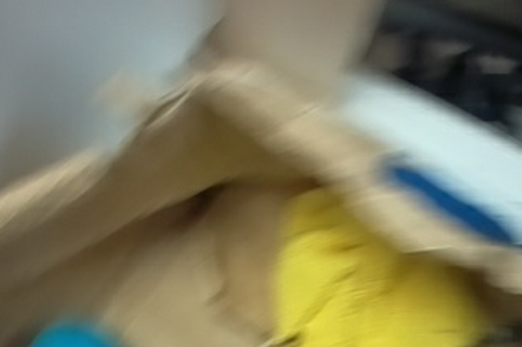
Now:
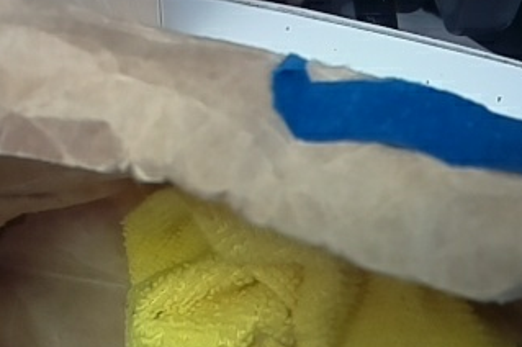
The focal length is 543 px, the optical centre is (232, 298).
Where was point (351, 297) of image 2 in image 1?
[406, 265]
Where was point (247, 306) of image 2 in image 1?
[350, 255]
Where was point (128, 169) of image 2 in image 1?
[344, 168]
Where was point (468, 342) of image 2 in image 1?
[460, 304]
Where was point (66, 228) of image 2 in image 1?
[261, 194]
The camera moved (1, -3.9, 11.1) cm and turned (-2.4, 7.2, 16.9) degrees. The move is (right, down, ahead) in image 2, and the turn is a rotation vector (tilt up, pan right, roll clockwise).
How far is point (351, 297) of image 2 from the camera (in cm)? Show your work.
Match in image 1: (406, 265)
Lens distortion: small
Corrected for the turn = (406, 265) rotated by (2.4, -7.2, -16.9) degrees = (315, 206)
Shift in y = 206 − 297 = -91 px
Pixels from centre = 206 − 298 = -92 px
Depth = (focal length × move down − pixels from centre × move ahead) ÷ shift = (543 × (-3.9) − (-92) × 11.1) ÷ (-91) = (-2117.7 − (-1021.2)) ÷ (-91) = -1096.5 ÷ (-91) = 12.0 cm
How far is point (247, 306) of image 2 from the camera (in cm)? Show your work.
Match in image 1: (350, 255)
Lens distortion: small
Corrected for the turn = (350, 255) rotated by (2.4, -7.2, -16.9) degrees = (261, 211)
Shift in y = 211 − 306 = -95 px
Pixels from centre = 211 − 298 = -87 px
Depth = (focal length × move down − pixels from centre × move ahead) ÷ shift = (543 × (-3.9) − (-87) × 11.1) ÷ (-95) = (-2117.7 − (-965.7)) ÷ (-95) = -1152 ÷ (-95) = 12.1 cm
